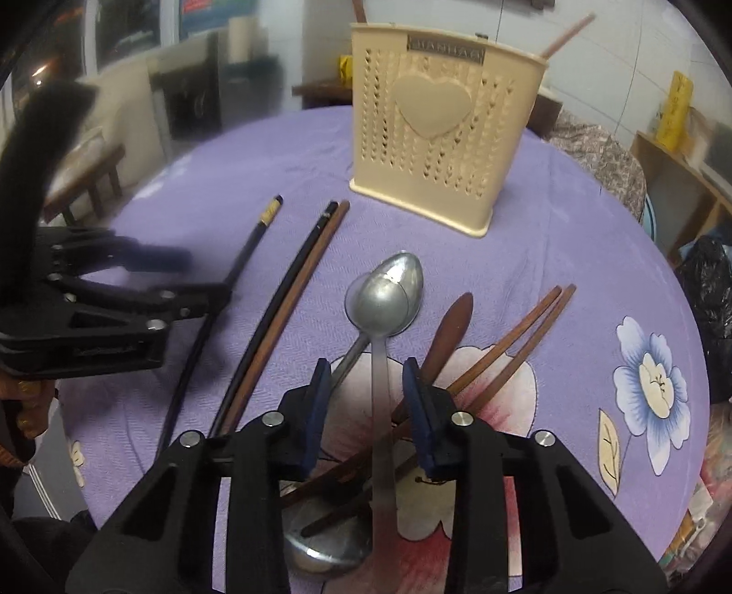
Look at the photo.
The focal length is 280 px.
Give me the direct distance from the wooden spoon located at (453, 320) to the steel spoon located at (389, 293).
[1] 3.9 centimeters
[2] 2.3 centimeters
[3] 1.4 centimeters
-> 1
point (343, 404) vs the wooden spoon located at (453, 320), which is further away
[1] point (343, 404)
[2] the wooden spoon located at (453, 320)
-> 2
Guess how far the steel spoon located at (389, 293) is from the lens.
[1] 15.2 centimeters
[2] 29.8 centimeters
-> 1
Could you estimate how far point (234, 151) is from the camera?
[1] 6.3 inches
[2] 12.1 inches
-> 2
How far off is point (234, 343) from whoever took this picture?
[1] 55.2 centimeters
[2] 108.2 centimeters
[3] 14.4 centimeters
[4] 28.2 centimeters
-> 3
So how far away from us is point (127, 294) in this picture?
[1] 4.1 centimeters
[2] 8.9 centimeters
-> 2
